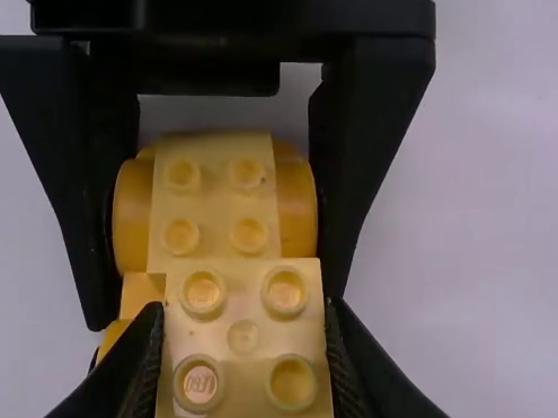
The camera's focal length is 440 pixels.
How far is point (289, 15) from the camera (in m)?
0.097
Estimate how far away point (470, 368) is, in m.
0.131
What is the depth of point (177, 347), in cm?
8.5
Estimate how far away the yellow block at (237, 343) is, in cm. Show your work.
True size ≈ 3.1 cm
Edges: (165, 343), (325, 343)
Size in pixels = 325 - 165 = 160 px
Distance from the camera = focal length · true size / size in pixels = 440 · 3.1 / 160 = 8.5 cm
